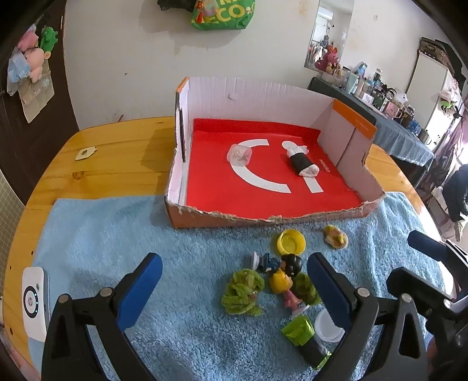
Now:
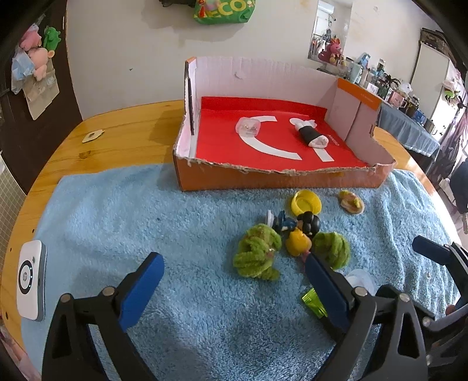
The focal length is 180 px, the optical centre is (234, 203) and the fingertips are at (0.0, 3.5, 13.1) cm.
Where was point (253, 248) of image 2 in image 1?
[238, 293]
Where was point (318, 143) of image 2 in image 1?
[308, 172]
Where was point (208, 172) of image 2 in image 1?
[198, 218]
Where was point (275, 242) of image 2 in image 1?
[259, 285]
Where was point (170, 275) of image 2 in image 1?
[167, 309]
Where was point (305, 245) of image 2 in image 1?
[286, 286]
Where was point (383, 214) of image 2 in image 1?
[367, 247]
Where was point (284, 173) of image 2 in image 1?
[270, 221]
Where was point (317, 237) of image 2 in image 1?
[298, 277]
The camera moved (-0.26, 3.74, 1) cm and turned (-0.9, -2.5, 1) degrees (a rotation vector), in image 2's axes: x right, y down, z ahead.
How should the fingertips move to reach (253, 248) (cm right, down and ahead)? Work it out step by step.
In image 1: (238, 293)
Lens distortion: too large to triangulate
Estimated depth ≈ 11.7 cm
Right of the camera = (x − centre x) × depth ÷ focal length = (253 − 234) × 11.7 ÷ 180 = 1.2 cm
Down from the camera = (y − centre y) × depth ÷ focal length = (248 − 203) × 11.7 ÷ 180 = 2.9 cm
Offset = (right, down, depth) − fingertips = (1.2, 2.9, 11.7) − (0.0, 3.5, 13.1) = (1.2, -0.6, -1.4) cm
Between the fingers? yes
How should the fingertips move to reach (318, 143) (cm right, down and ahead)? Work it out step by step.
In image 1: (308, 172)
Lens distortion: too large to triangulate
Estimated depth ≈ 24.0 cm
Right of the camera ≈ 12.7 cm
Down from the camera ≈ -9.1 cm
Offset = (right, down, depth) − fingertips = (12.7, -9.1, 24.0) − (0.0, 3.5, 13.1) = (12.7, -12.6, 10.9) cm
Between the fingers? no
